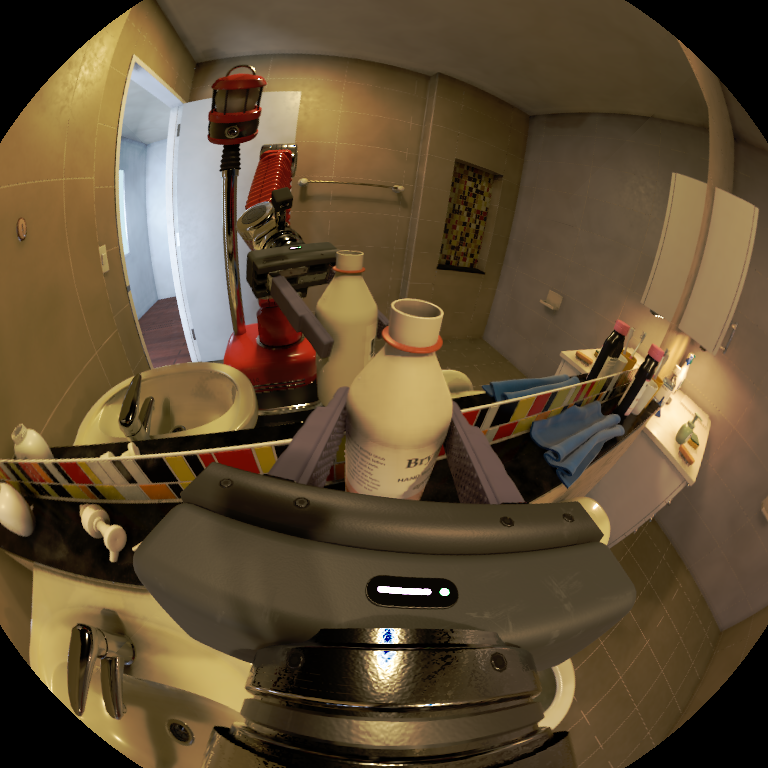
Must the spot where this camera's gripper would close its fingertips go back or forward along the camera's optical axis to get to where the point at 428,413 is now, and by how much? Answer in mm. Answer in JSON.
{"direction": "back", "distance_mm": 62}

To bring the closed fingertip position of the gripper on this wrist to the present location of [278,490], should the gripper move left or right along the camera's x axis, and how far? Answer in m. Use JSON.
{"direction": "left", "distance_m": 0.040}

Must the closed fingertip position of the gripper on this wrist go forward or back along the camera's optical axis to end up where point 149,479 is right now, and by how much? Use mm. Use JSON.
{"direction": "forward", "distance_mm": 21}

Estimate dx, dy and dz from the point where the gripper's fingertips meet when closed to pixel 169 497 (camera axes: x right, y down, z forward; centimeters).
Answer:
(-28.7, 12.8, 4.8)

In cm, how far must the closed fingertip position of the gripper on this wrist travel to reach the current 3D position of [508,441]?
30.9

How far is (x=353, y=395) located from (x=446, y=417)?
55 millimetres

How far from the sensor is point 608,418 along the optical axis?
0.458 metres

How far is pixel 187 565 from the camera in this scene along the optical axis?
1.48 inches

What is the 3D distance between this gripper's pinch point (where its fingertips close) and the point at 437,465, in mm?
206

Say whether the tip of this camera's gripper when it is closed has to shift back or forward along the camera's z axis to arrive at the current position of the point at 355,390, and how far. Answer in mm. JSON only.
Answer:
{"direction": "back", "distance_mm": 49}

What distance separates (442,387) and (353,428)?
0.186ft

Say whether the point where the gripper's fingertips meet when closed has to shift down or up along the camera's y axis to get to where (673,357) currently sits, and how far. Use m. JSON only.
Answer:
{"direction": "up", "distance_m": 0.154}

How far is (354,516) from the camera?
0.065 meters

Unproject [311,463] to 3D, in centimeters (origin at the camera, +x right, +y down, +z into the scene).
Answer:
(-2.9, 3.2, 10.4)

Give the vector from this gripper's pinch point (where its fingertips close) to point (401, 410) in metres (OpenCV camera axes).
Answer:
(0.000, -0.005, -0.066)

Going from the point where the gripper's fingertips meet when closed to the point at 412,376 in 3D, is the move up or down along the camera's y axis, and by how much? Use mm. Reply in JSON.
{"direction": "up", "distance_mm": 23}

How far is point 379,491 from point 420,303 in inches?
4.90

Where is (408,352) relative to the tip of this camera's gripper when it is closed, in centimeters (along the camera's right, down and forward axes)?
(0.3, -3.4, -7.1)

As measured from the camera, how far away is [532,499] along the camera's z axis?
33.3cm

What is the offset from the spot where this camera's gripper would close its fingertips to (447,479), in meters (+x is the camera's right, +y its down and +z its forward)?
(0.079, 0.114, 0.150)
